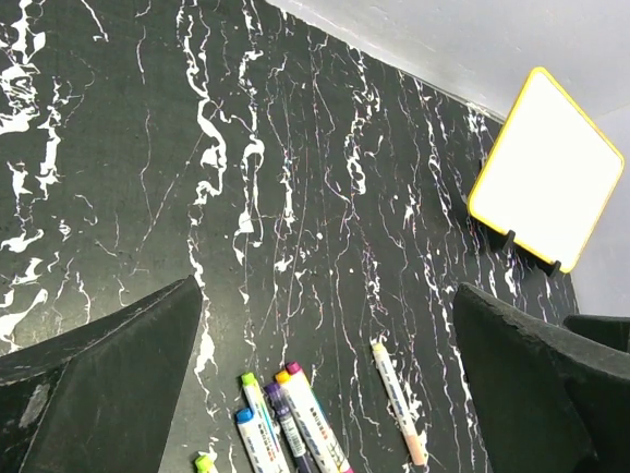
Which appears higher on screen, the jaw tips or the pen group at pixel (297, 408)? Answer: The jaw tips.
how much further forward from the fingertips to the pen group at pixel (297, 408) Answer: 3.1 cm.
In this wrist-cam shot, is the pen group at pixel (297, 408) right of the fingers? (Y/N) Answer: N
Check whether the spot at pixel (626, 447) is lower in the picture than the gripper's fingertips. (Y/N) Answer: Y.
